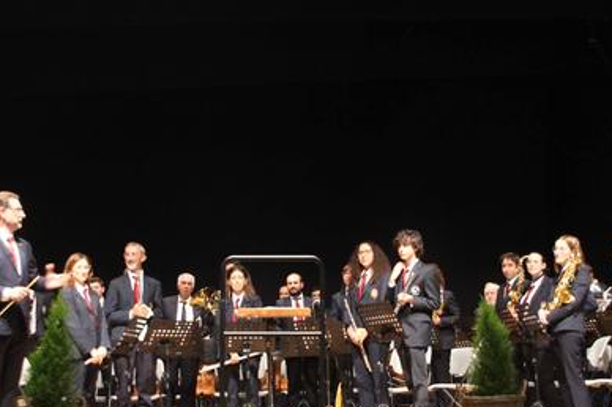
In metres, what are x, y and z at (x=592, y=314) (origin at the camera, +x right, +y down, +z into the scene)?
(2.54, 0.99, 9.47)

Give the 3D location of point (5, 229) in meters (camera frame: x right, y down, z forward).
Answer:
(-1.96, 0.17, 6.86)

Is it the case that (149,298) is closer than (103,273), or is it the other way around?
(149,298)

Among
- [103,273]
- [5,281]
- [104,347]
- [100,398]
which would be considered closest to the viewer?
[5,281]

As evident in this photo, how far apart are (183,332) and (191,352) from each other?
226 mm

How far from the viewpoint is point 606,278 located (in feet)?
47.1

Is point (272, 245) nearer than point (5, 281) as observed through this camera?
No

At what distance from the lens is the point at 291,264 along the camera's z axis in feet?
52.1

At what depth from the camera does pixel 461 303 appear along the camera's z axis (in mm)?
15792

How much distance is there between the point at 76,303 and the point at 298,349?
192cm

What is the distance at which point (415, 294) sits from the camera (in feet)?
27.0

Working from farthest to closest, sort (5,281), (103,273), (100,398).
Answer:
(103,273) > (100,398) > (5,281)

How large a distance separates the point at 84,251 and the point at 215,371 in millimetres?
4264

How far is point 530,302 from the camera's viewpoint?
920 cm

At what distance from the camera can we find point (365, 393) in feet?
29.7

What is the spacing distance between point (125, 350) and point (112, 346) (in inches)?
26.8

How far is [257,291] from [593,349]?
20.7ft

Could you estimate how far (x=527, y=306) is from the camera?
9.18 metres

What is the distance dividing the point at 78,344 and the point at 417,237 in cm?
290

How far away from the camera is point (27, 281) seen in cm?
692

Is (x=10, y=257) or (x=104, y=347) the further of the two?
(x=104, y=347)

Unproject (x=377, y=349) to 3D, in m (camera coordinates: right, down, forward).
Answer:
(0.62, 1.27, 9.19)

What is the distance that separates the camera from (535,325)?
8.80m
